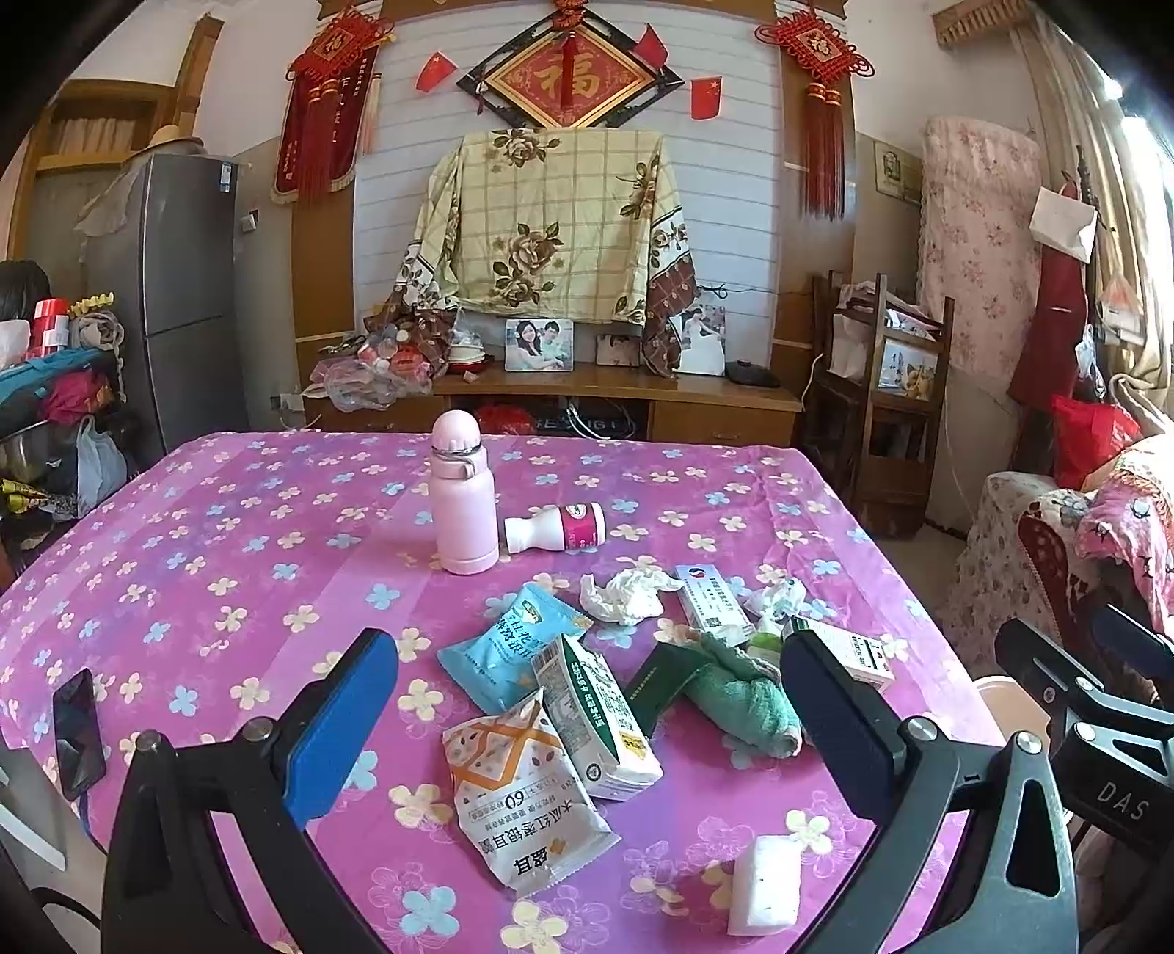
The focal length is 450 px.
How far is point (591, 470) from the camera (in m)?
0.72
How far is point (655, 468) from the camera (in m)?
0.73
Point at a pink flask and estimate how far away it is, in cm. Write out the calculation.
Position in the image: (462, 498)
Opposite edges: (430, 495), (493, 488)
Span in pixels = sqrt((493 - 430)^2 + (495 - 488)^2) = 63 px
Real span: about 6.4 cm
Distance from the camera = focal length * real span / span in pixels = 450 * 6.4 / 63 = 45.7 cm
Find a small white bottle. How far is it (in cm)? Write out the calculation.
Position in the image: (560, 528)
Opposite edges: (505, 532), (604, 524)
Span in pixels = sqrt((604 - 505)^2 + (532 - 524)^2) = 99 px
Real span: about 10.9 cm
Distance from the camera = focal length * real span / span in pixels = 450 * 10.9 / 99 = 49.5 cm
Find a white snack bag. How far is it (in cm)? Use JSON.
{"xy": [527, 813], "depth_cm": 21.7}
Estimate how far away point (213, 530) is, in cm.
50.3
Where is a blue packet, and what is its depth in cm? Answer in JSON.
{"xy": [491, 667], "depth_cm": 32.0}
